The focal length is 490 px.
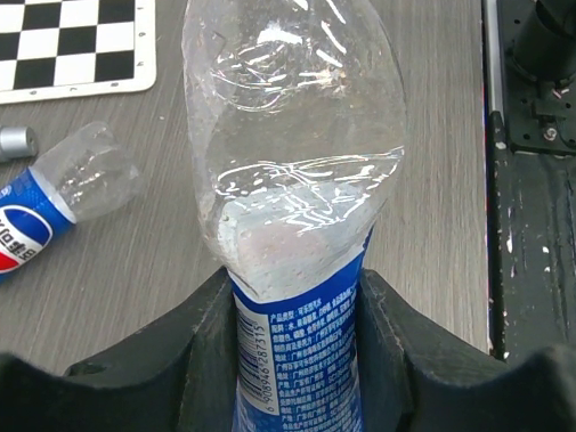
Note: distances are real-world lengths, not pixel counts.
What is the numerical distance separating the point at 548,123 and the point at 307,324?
40.7 centimetres

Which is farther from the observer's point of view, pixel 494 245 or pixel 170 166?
pixel 170 166

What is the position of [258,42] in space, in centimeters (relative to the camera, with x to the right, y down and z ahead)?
(-0.6, -3.5, 10.1)

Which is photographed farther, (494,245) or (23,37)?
(23,37)

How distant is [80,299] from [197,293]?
29.6cm

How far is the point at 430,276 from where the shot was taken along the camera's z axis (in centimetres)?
38.2

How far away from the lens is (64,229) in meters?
0.370

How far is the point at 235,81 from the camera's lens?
101 millimetres

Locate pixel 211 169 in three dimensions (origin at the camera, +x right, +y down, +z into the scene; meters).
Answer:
(-0.016, -0.010, 0.104)

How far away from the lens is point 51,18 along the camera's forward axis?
0.500 m

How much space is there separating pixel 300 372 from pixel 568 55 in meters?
0.418

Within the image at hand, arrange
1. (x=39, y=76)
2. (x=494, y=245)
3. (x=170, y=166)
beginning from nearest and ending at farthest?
(x=494, y=245)
(x=170, y=166)
(x=39, y=76)

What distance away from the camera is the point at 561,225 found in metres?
0.397

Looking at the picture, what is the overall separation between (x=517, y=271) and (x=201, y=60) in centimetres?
35.2

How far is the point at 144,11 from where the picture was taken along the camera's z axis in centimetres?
50.3

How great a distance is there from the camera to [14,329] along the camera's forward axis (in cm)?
36.7

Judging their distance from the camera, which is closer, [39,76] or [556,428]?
[556,428]

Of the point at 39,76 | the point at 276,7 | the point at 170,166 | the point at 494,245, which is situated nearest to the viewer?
the point at 276,7

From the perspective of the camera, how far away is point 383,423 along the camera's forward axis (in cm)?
8.6

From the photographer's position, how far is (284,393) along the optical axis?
120 mm

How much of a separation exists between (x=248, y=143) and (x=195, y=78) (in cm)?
1.8

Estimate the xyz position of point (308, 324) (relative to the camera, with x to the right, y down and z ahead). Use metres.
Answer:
(0.005, 0.025, 0.113)

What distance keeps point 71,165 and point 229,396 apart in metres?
0.294
